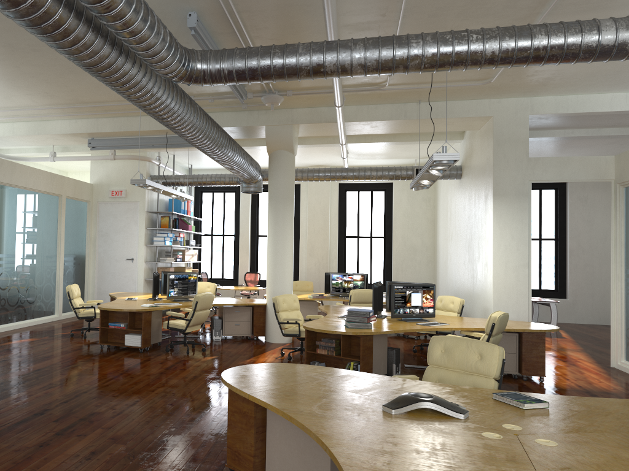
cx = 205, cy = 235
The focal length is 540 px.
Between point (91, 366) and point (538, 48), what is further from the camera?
point (91, 366)

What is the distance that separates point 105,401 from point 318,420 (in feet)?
11.7

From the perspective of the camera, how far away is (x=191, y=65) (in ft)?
17.4

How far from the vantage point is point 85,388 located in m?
6.63

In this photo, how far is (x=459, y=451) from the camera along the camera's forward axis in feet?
8.66

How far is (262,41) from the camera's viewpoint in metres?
7.04

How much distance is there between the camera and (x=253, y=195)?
1756 centimetres

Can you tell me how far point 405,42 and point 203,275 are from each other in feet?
37.6

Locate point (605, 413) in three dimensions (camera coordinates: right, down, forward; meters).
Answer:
(2.48, 1.10, 3.38)

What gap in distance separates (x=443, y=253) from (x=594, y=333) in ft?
12.3

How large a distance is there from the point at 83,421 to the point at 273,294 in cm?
572

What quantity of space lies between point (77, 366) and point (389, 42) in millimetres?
5876

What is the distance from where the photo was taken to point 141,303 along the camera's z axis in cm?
990

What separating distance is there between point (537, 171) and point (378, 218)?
1498cm

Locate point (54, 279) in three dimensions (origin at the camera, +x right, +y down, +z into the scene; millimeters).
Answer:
(-3628, 1057, 13114)

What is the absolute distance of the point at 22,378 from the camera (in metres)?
7.10

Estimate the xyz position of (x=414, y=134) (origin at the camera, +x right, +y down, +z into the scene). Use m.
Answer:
(4.63, -2.25, 12.06)

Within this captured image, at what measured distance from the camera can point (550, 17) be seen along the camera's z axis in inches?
243

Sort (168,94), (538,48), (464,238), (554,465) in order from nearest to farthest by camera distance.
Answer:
(554,465)
(538,48)
(168,94)
(464,238)

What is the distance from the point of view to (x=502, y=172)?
363 inches

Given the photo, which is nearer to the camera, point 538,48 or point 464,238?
point 538,48

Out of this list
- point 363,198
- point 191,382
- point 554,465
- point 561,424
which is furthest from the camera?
point 363,198

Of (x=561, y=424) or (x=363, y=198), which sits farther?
(x=363, y=198)
